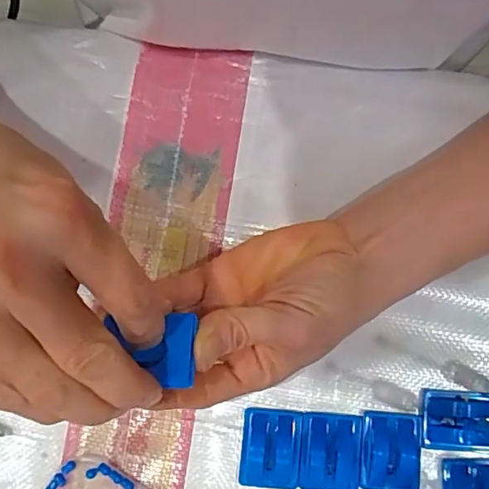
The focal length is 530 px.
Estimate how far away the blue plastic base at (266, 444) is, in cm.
30.9
